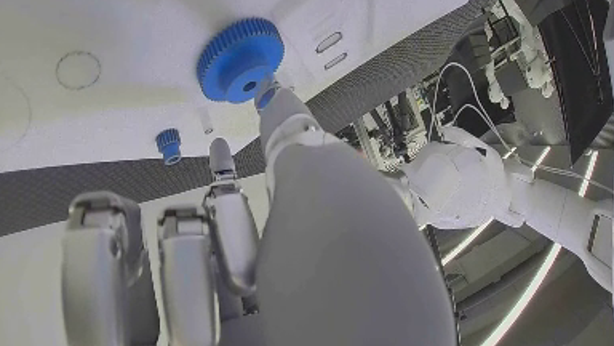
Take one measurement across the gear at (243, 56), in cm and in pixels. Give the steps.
Physical size ≈ 5.9 cm
Edges: (205, 95), (274, 26)
Size in pixels = √((274 − 205)² + (95 − 26)²) = 98 px
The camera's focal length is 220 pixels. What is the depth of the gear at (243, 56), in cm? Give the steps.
Depth = focal length × physical size / size in pixels = 220 × 5.9 / 98 = 13.2 cm
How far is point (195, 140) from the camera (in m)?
0.216
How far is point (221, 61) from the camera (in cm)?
12.2
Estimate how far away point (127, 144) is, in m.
0.154
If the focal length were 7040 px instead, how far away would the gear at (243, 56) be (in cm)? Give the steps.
Depth = focal length × physical size / size in pixels = 7040 × 5.9 / 98 = 423.8 cm
